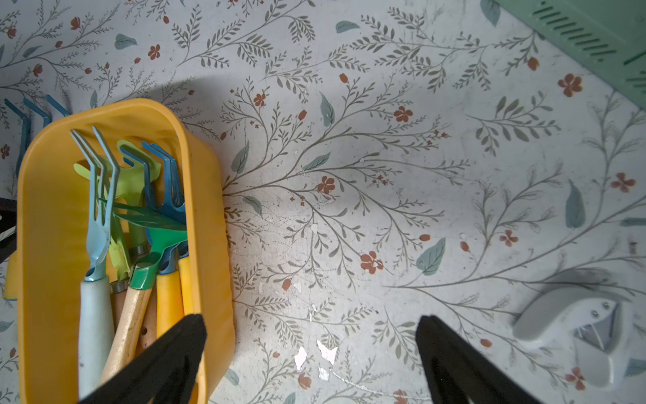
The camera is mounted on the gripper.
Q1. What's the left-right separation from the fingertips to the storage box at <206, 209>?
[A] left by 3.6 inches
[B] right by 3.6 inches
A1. [A] left by 3.6 inches

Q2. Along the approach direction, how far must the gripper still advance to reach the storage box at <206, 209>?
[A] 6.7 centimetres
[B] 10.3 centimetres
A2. [B] 10.3 centimetres

